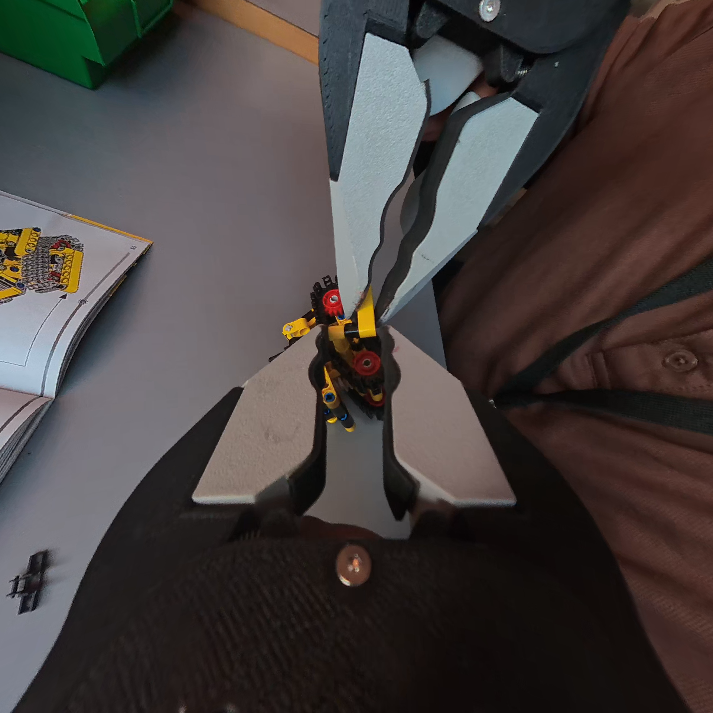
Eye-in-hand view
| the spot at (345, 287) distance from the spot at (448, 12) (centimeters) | 9 |
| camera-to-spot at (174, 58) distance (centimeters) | 30 |
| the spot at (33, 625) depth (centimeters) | 12 |
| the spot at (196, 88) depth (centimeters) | 29 |
